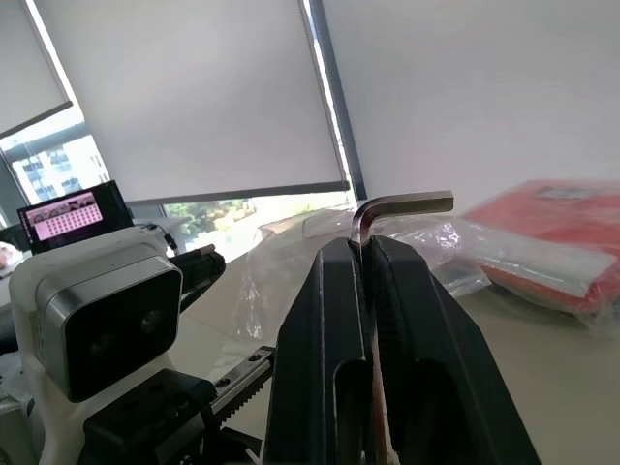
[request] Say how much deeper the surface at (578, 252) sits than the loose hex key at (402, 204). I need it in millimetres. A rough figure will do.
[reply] 232mm
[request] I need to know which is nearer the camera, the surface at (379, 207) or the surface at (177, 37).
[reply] the surface at (379, 207)
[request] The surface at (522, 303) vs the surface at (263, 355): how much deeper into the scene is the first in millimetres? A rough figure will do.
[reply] 181mm
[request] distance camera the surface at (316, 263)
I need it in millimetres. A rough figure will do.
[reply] 85mm
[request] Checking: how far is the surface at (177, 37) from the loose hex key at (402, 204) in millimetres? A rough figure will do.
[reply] 1151mm
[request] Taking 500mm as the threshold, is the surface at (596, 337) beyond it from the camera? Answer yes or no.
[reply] no
